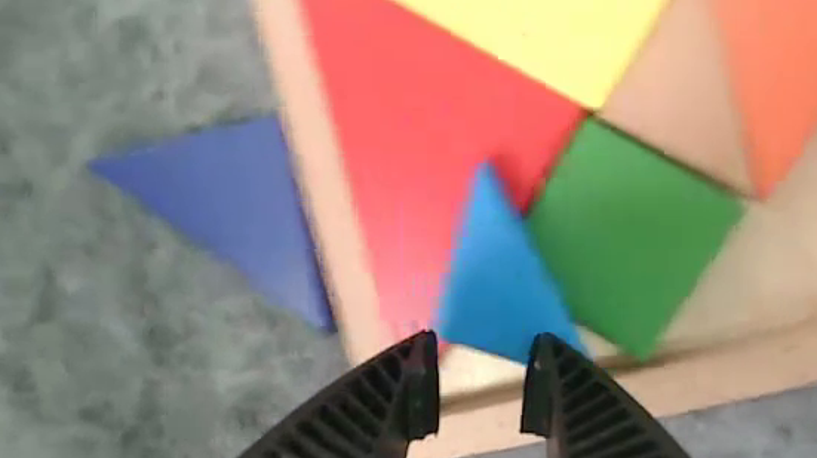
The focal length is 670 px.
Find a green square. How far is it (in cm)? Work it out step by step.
Position in the image: (627, 226)
Opposite edges: (543, 191), (695, 282)
Size in the image = sqrt((695 - 543)^2 + (282 - 191)^2) = 177 px
Actual size: about 3.5 cm
Distance = focal length * actual size / size in the image = 670 * 3.5 / 177 = 13.2 cm
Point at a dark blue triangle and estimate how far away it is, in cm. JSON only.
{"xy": [218, 183], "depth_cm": 15.1}
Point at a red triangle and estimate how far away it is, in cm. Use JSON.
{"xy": [426, 108], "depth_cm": 14.1}
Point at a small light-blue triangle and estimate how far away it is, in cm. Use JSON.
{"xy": [498, 301], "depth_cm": 13.0}
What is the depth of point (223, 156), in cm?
15.1
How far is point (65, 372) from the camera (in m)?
0.174
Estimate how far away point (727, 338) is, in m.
0.142
